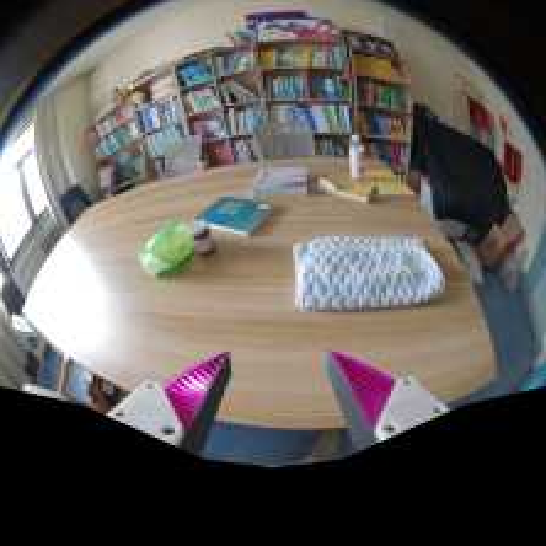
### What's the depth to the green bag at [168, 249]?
55.9 cm

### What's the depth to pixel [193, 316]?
45.8 cm

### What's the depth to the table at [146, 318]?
46.6 cm

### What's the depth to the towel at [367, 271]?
43.4 cm

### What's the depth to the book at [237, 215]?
69.0 cm

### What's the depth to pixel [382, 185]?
75.6 cm

